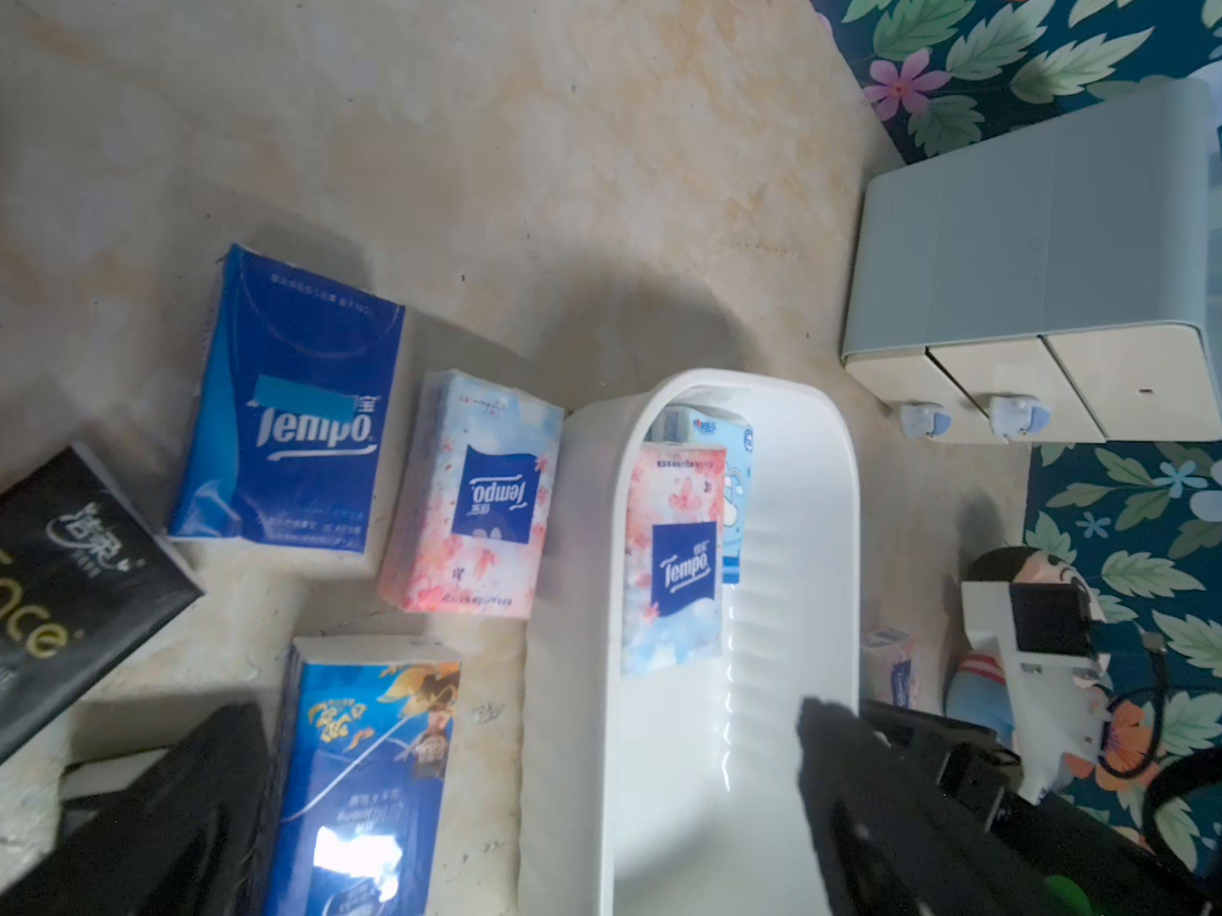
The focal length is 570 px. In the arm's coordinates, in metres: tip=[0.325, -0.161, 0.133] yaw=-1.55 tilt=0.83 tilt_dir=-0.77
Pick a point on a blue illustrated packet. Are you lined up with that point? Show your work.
Blue illustrated packet: at (304, 345)
Spot straight below the gripper: (321, 594)
Offset right in the image ≈ -0.016 m
Offset up in the image ≈ 0.072 m
Image right, in the arm's axes = (cos(yaw), sin(yaw)) = (cos(-1.55), sin(-1.55)) = (0.021, -1.000)
Image up, in the arm's axes = (-sin(yaw), cos(yaw)) = (1.000, 0.021)
Move = offset right × image right + offset up × image up = -0.016 × (0.021, -1.000) + 0.072 × (1.000, 0.021) = (0.072, 0.018) m
New position = tip + move = (0.325, -0.161) + (0.072, 0.018) = (0.397, -0.143) m
Distance to move = √(0.072² + 0.018²) = 0.074 m
Lined up (within 0.02 m)? 0.074 ≥ 0.02, so no
